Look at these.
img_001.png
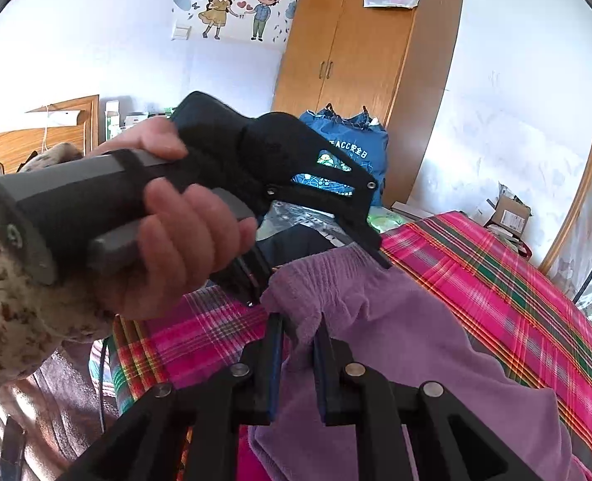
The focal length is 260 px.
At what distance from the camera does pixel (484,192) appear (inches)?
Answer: About 51.3 inches
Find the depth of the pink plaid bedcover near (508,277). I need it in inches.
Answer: About 15.1 inches
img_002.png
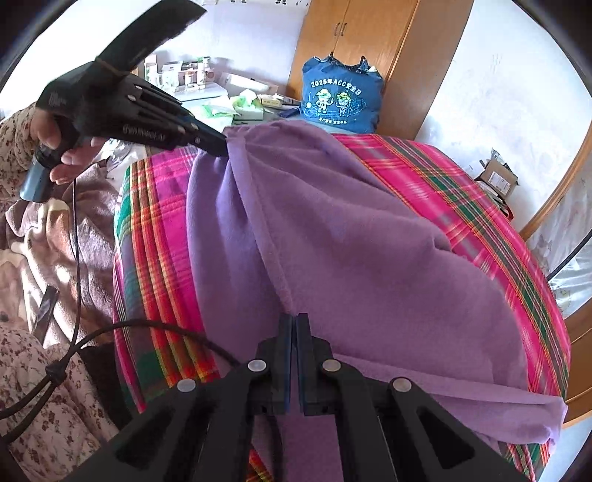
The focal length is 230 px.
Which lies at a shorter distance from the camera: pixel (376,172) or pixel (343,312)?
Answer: Pixel (343,312)
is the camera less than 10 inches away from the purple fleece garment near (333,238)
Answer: Yes
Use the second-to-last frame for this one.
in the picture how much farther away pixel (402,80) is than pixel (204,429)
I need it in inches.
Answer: About 36.6 inches
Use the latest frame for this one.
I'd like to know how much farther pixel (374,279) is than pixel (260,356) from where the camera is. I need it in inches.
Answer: About 3.6 inches
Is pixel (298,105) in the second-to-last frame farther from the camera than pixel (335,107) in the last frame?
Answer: Yes
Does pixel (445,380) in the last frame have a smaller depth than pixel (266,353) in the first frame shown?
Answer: No
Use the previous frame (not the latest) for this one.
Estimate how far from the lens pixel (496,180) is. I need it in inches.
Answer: About 48.0 inches
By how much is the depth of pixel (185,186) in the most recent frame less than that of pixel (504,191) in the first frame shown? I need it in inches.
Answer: 36.1 inches
